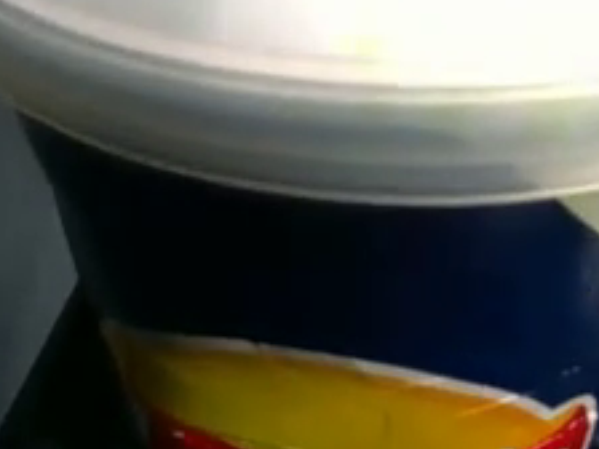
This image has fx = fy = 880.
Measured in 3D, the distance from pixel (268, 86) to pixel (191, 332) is 0.02 m.
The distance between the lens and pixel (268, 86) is 0.05 m.
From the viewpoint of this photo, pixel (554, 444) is 0.07 m away.
